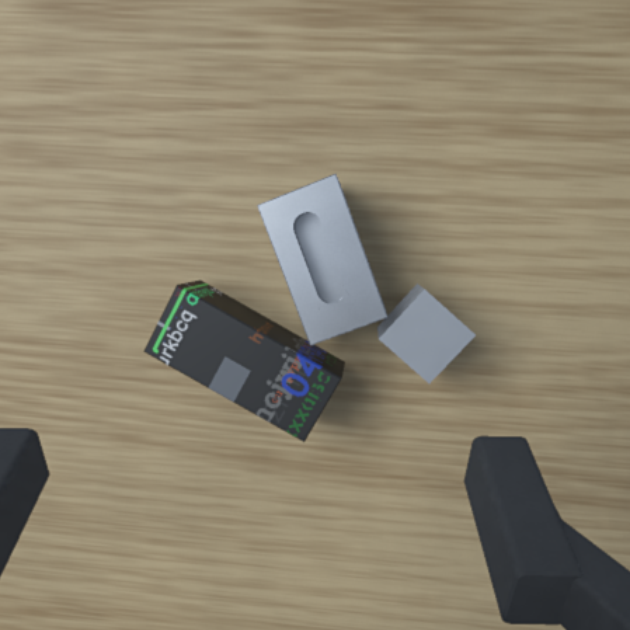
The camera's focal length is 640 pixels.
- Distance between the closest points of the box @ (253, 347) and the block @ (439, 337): 26 mm
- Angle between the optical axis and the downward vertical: 8°
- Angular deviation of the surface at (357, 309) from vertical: 90°
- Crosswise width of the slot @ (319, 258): 13 mm
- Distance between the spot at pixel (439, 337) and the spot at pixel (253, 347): 91 mm
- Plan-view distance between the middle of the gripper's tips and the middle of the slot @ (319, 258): 38 mm
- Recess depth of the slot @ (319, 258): 8 mm
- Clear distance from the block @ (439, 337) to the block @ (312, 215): 5 mm
